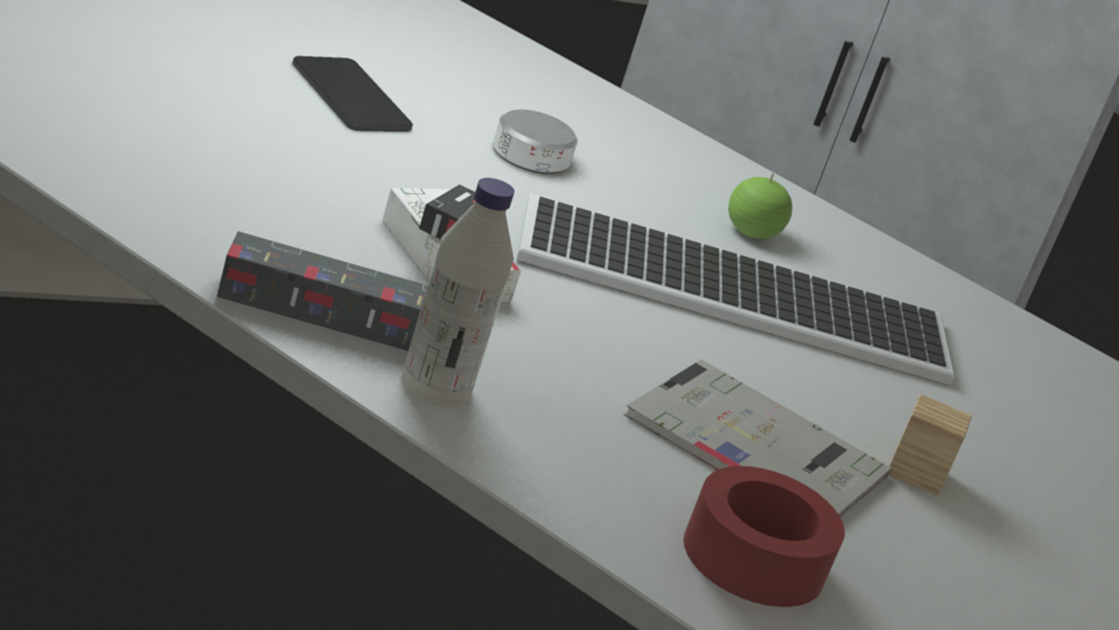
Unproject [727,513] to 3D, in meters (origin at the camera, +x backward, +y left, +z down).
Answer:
(-1.536, -0.128, 0.151)

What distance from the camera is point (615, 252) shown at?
1.945 metres

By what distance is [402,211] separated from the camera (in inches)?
73.40

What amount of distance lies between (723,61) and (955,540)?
1535mm

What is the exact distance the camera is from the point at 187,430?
2968 millimetres

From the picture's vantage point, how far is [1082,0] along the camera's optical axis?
2.868 m

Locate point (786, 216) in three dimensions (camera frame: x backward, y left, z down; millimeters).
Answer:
(-2079, -234, -102)

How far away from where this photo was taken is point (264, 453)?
9.753ft

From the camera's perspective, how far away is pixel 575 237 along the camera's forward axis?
194.5 cm

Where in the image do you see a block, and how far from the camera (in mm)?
[929, 444], 1731 mm

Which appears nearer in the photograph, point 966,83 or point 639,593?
point 639,593

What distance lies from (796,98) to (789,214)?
103.8cm

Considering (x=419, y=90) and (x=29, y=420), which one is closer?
(x=419, y=90)

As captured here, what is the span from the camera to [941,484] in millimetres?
1742

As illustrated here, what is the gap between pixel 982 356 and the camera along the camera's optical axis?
201.4cm

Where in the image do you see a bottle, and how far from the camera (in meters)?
[462, 300], 1.597 meters

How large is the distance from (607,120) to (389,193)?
0.449 meters

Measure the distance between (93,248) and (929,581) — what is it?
76.2cm

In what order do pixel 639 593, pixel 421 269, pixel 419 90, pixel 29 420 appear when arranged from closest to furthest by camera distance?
pixel 639 593 → pixel 421 269 → pixel 419 90 → pixel 29 420
